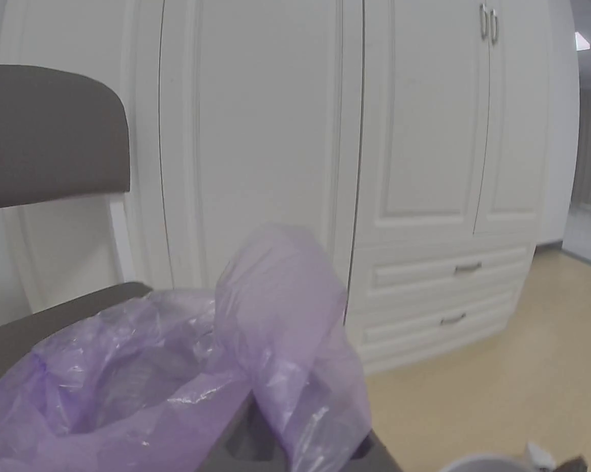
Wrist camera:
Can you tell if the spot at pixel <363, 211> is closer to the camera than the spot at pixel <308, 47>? nope
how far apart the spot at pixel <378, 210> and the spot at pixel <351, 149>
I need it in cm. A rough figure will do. roughly 15 cm
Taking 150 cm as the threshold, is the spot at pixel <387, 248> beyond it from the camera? nope
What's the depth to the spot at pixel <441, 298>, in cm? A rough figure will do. roughly 72 cm
